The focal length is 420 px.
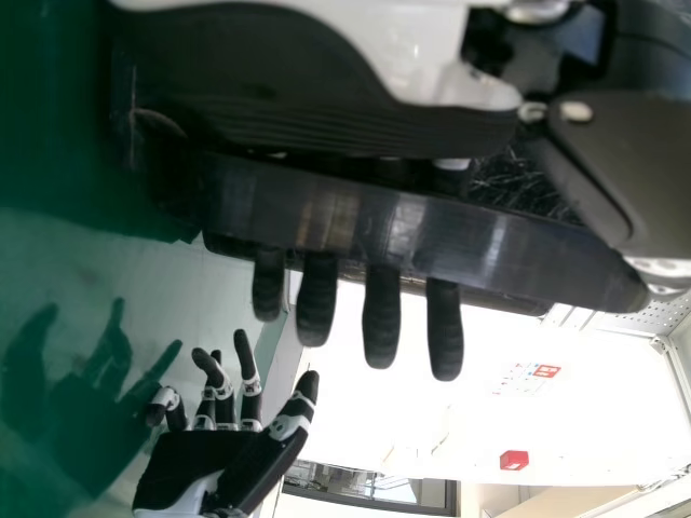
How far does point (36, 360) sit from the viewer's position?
0.137m

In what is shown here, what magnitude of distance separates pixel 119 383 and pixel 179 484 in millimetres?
69

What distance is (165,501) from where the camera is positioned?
203 millimetres

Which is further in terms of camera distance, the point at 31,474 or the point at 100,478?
the point at 100,478

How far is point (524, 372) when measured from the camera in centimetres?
87.1

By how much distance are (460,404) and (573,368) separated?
28.2cm

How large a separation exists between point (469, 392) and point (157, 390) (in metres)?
0.821

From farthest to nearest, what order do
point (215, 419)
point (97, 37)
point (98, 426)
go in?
point (215, 419)
point (98, 426)
point (97, 37)

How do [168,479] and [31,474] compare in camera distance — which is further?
[168,479]

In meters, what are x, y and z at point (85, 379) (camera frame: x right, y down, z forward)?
(-0.130, 0.064, 0.175)

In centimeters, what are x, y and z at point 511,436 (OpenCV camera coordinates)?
(41.0, 49.3, 100.4)

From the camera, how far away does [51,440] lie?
0.151 metres

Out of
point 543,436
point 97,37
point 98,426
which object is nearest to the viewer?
point 97,37

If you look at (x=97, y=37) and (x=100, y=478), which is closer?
(x=97, y=37)

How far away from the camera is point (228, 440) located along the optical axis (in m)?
0.248

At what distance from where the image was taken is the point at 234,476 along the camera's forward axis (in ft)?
0.671

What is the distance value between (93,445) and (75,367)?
0.193 ft

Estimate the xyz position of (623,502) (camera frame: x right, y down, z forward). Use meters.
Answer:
(1.082, 1.024, 1.308)

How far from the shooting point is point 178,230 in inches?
10.00

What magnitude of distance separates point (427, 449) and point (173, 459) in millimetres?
947

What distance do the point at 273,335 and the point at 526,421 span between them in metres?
0.697

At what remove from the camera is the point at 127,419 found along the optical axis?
0.228m

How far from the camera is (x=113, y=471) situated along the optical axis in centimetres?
21.7
